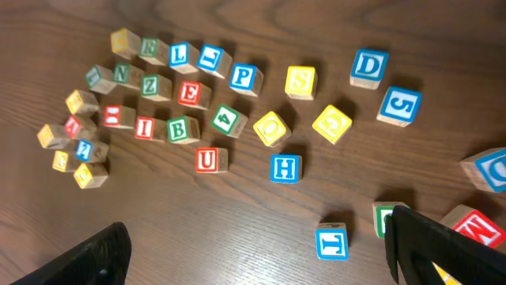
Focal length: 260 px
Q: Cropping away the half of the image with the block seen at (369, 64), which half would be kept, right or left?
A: left
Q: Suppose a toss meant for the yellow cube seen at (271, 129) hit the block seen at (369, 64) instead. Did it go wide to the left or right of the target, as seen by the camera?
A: right
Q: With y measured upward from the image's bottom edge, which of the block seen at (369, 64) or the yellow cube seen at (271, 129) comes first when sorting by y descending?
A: the block
